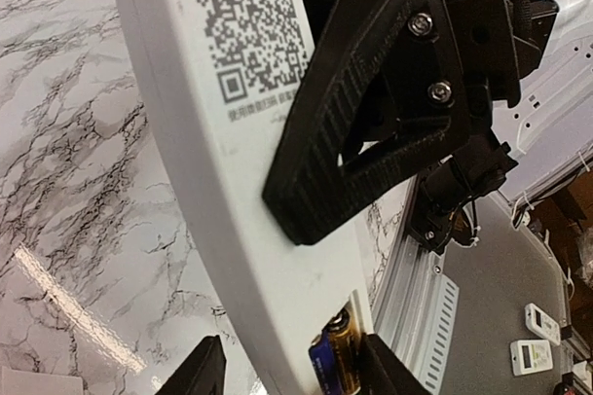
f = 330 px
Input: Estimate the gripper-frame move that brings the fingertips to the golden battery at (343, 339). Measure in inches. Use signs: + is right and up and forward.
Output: (0.6, 0.5, -0.2)
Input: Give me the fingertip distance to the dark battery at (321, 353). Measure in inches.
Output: 0.8
